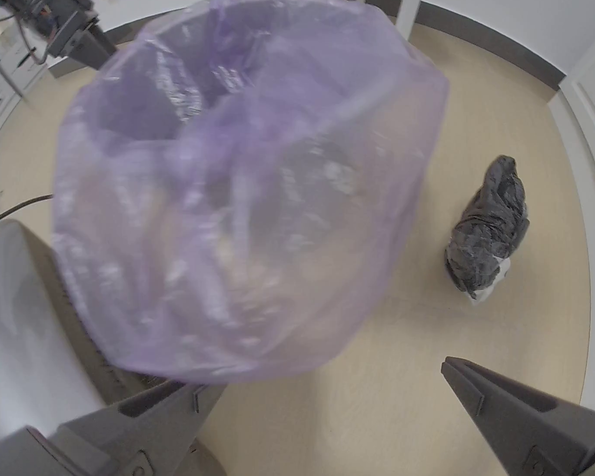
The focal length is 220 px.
Out of pixel (304, 440) and pixel (448, 213), closest to the camera is pixel (304, 440).
Pixel (526, 348) is at a depth of 22.7 cm.
Along the camera's viewing axis, pixel (483, 330) is 25.3 cm out.
Looking through the camera, pixel (327, 366) is about 26.4 cm away.
The real-world distance between pixel (327, 366) and pixel (483, 330) is approximately 24.5 cm.
In this image, the depth of pixel (481, 291) is roughly 22.6 cm.
The estimated depth of pixel (455, 405) from the camera is 22.1 cm.
